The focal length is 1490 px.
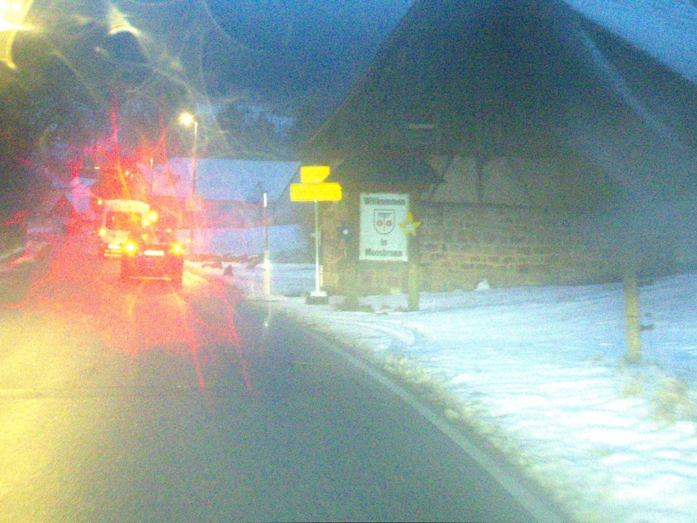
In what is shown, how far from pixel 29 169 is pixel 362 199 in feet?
76.8

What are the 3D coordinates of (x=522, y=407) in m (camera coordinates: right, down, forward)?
(1.40, 1.17, 12.06)

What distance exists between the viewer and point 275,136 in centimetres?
3081

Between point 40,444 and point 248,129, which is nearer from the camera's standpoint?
point 40,444

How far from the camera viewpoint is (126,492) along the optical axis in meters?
8.47

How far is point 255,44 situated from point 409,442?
820 inches

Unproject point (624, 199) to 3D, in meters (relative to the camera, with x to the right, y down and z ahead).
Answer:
(5.94, -1.32, 32.14)

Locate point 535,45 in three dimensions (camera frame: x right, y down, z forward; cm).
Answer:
(415, -477, 3314)

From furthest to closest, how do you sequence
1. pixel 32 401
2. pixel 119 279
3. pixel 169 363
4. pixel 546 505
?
pixel 119 279 → pixel 169 363 → pixel 32 401 → pixel 546 505

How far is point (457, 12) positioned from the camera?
112 ft

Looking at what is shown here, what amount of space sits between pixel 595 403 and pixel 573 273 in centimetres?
2102

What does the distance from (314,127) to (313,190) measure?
1.29m

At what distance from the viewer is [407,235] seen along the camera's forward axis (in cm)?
2689

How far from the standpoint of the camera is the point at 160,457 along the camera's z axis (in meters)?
9.82

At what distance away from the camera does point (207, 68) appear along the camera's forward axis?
100 ft

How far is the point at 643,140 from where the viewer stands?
31784mm

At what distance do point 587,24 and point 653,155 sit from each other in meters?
3.40

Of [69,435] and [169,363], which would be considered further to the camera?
[169,363]

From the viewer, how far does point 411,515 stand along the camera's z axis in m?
7.91

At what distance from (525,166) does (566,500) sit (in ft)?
82.7

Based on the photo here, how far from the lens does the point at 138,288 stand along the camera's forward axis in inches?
1587

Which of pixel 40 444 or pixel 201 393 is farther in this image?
pixel 201 393

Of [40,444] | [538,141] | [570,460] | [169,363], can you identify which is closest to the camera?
[570,460]
